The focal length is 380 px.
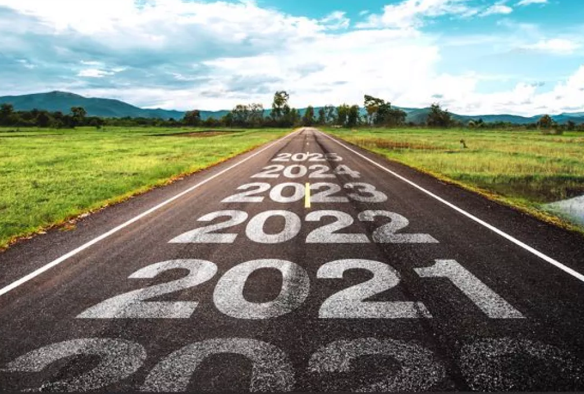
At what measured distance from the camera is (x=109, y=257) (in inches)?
236

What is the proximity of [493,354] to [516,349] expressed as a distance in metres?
0.26

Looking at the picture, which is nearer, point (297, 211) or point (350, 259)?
point (350, 259)

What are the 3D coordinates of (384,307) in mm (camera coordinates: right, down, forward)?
(1034, 1237, 4278)

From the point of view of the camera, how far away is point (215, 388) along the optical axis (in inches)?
119

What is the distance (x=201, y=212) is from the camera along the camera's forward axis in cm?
884

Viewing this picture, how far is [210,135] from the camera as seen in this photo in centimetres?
6626

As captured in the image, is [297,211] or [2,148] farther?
[2,148]

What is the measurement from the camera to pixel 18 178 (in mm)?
15615

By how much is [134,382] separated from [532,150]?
35.2 meters

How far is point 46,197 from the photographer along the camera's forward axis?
11.4 meters

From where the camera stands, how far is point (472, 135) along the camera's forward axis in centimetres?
6749

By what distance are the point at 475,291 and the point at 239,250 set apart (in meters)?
3.47

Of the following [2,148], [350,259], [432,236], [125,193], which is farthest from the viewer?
[2,148]

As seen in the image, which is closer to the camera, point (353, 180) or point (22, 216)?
point (22, 216)

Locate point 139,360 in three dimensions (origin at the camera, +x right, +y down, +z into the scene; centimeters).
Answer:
(-135, 144, 337)

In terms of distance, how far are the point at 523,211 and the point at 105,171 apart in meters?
16.5

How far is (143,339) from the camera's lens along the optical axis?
145 inches

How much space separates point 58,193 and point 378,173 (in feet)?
38.0

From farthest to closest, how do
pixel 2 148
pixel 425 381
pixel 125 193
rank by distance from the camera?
pixel 2 148
pixel 125 193
pixel 425 381

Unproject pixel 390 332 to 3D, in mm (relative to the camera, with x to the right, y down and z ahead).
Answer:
(973, 1342, 3789)

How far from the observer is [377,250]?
20.2ft

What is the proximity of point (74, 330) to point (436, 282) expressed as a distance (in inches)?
166
